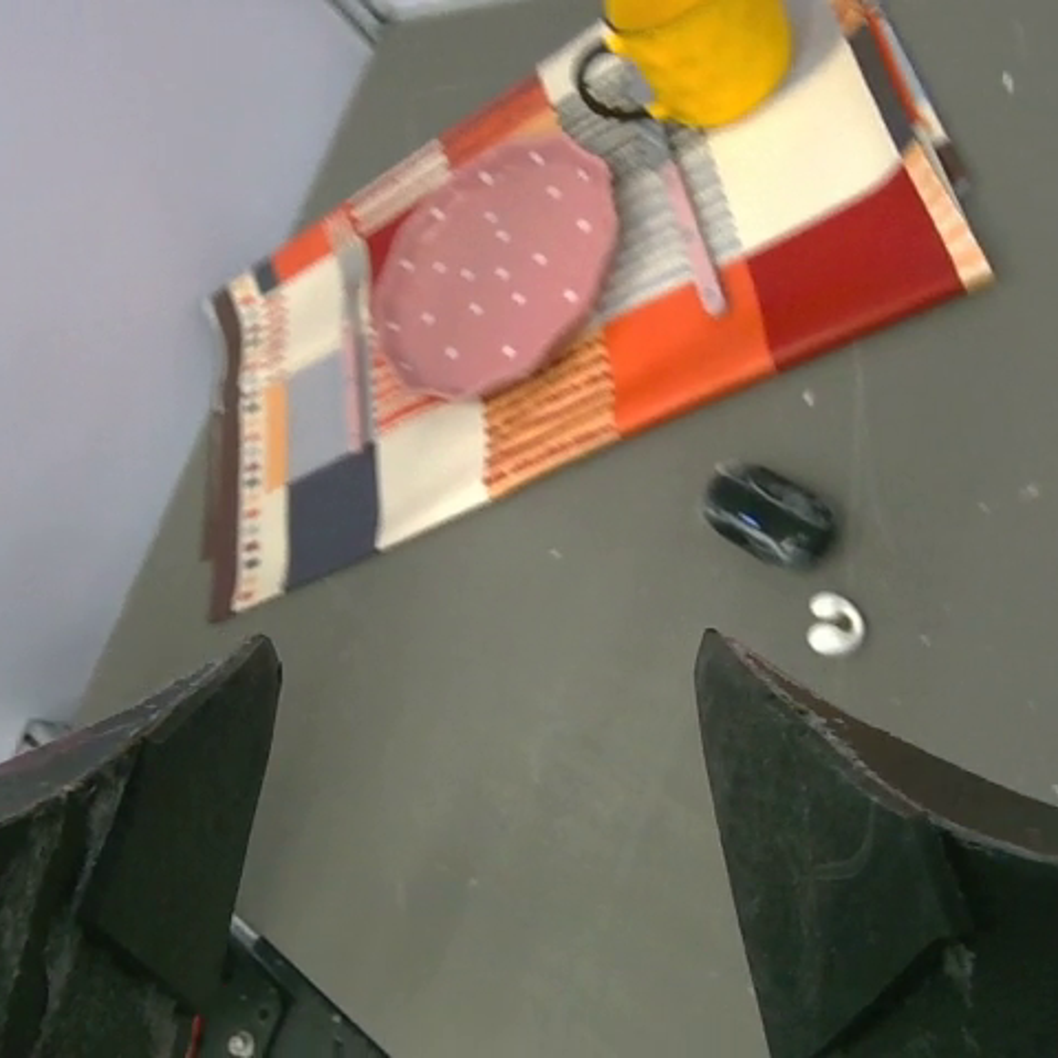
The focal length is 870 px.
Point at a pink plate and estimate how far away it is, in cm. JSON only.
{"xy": [492, 270], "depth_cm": 58.9}
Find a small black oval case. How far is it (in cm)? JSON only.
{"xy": [768, 514], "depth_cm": 40.7}
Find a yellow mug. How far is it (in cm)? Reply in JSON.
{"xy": [697, 49], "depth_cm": 46.9}
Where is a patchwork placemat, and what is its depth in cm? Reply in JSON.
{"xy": [829, 245], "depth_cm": 45.1}
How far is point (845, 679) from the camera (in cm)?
38.8
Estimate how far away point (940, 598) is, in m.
0.376
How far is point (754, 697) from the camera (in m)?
0.117
